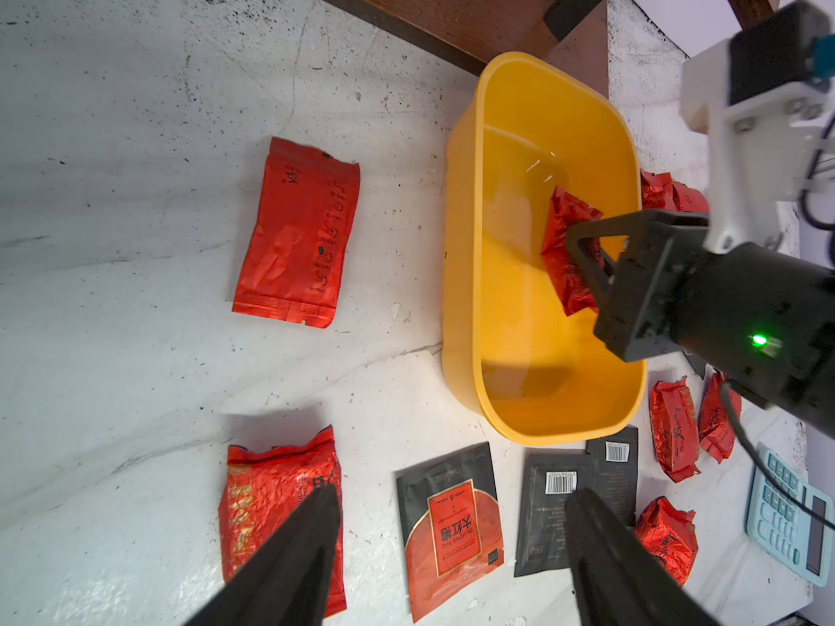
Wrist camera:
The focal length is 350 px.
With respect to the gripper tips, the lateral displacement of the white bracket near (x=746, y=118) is 12cm to the right.
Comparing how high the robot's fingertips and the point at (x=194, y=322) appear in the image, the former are lower.
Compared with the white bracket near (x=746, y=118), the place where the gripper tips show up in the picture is lower.
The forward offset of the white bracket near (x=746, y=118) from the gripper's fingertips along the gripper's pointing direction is 11cm.
